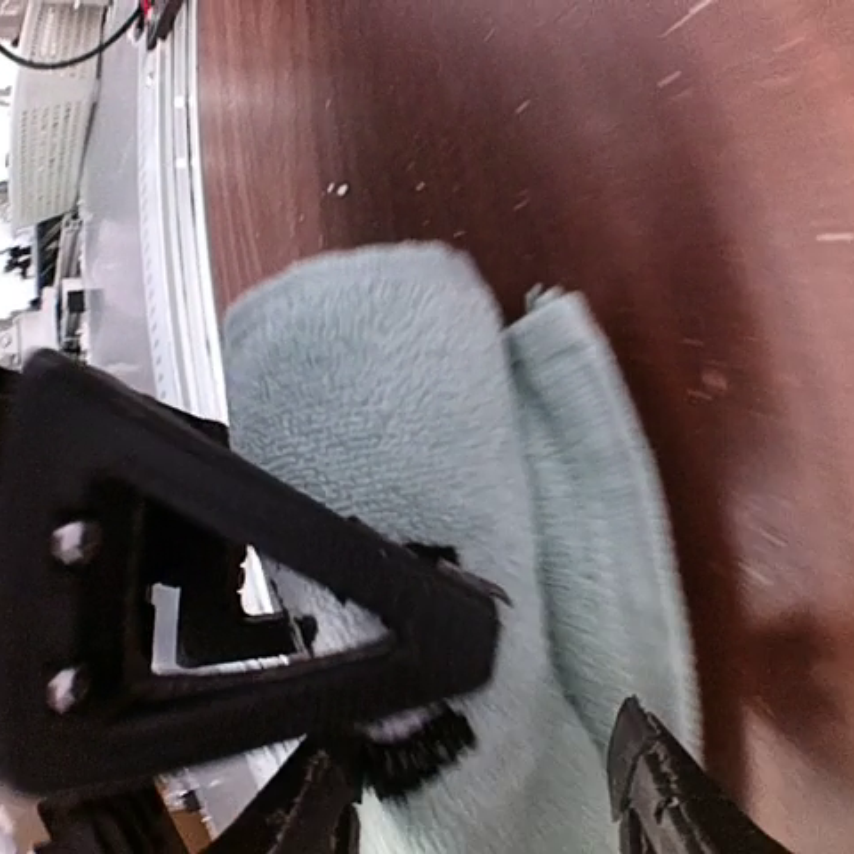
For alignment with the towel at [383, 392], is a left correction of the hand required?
Yes
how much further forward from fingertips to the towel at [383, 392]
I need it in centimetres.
Approximately 3.8 centimetres
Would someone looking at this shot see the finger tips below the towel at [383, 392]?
Yes
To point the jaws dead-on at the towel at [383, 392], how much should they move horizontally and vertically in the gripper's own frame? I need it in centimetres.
1.9 centimetres left, 4.9 centimetres up
